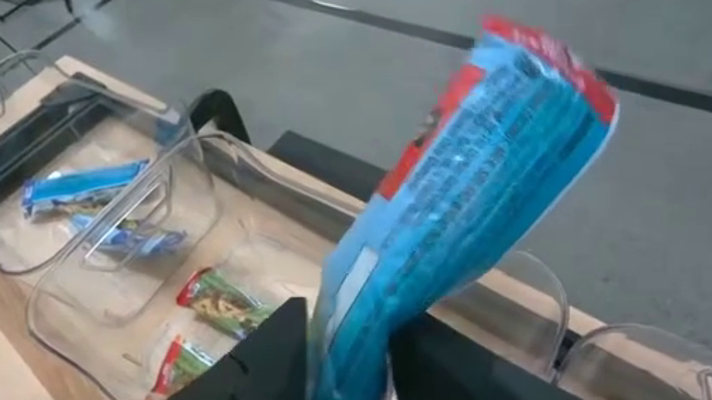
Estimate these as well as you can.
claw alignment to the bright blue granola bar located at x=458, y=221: 1.7 cm right / 2.9 cm up
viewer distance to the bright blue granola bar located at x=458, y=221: 8.2 cm
